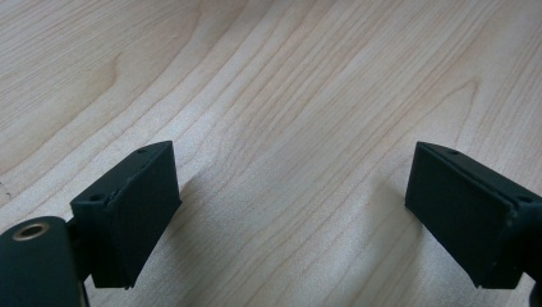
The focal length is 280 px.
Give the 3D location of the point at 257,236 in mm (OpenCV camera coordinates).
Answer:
(-5, 28, 95)

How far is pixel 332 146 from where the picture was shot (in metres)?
0.111

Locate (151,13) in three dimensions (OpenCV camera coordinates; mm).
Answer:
(-63, -73, 144)

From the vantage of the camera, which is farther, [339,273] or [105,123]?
[105,123]

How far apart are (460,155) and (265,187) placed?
0.203 feet

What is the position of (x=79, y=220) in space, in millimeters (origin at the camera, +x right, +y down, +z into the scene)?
(-42, 15, 61)

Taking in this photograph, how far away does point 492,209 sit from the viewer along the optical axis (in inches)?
2.25

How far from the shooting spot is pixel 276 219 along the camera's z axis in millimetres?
98

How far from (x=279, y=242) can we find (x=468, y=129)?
0.091 meters

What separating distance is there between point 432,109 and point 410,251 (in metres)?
0.062

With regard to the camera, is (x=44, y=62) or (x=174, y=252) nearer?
(x=174, y=252)

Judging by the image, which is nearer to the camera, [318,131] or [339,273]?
[339,273]

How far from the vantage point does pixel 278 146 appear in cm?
11.0

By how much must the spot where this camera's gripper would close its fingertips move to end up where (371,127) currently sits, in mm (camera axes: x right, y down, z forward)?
(32, -18, 1)

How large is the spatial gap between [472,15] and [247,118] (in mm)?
133

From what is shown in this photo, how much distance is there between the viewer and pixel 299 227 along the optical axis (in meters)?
0.097

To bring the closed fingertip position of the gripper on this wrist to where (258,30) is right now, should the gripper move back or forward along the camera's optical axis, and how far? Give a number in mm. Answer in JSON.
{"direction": "forward", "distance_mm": 25}

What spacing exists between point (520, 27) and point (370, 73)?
88 millimetres

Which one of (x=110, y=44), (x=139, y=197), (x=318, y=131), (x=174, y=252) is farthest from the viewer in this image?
(x=110, y=44)

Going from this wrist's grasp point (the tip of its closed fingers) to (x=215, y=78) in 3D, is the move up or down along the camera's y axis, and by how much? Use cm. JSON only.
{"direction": "up", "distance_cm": 4.1}

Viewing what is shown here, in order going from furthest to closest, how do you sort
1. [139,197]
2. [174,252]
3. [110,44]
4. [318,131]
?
[110,44] → [318,131] → [174,252] → [139,197]

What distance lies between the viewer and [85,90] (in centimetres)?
12.2

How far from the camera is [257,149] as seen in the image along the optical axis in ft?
0.360

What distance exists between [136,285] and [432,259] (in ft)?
0.321

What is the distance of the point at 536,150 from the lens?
110mm

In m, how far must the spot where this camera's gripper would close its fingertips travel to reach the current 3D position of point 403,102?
0.057

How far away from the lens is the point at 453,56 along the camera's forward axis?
13.2 cm
